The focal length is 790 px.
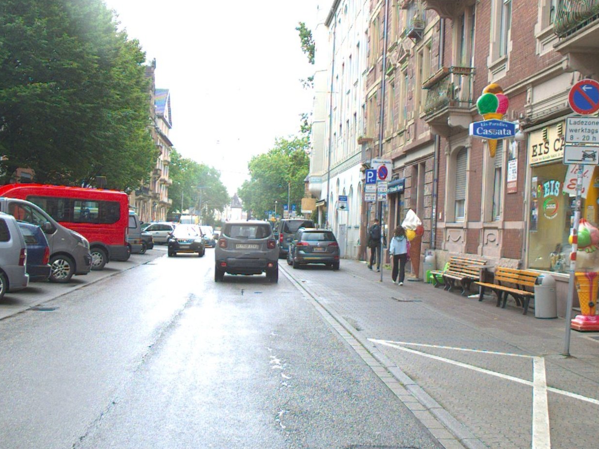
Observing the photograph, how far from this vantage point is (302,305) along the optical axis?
15.3m

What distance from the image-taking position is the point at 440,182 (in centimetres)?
2393

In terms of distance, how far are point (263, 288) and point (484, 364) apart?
35.1ft

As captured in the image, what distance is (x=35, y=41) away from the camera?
87.1 feet

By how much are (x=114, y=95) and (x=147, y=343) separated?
882 inches

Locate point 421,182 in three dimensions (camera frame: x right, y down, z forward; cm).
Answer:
(399, -130, 2604)

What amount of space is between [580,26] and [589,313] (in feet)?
14.4

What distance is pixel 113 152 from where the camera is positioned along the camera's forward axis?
41.4m

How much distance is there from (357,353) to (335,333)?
61.3 inches

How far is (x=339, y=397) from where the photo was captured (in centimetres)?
712

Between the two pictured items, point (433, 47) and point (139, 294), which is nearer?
point (139, 294)

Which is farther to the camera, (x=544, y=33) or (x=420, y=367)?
(x=544, y=33)

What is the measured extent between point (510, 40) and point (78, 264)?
11.5m

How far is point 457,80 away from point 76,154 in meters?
16.7

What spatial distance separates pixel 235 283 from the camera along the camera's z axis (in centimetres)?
2085

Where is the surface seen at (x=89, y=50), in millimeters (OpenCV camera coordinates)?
(-7604, -6013, 28156)

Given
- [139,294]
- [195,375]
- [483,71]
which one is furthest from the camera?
[483,71]

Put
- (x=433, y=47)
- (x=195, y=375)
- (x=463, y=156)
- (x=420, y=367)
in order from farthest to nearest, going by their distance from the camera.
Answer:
1. (x=433, y=47)
2. (x=463, y=156)
3. (x=420, y=367)
4. (x=195, y=375)

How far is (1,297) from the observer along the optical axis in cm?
1402

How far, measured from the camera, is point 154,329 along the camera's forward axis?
11.5 meters

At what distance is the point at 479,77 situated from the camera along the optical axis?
20.3m

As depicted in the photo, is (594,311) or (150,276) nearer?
(594,311)

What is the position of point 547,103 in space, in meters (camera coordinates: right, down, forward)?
(4.83, -2.27, 15.73)
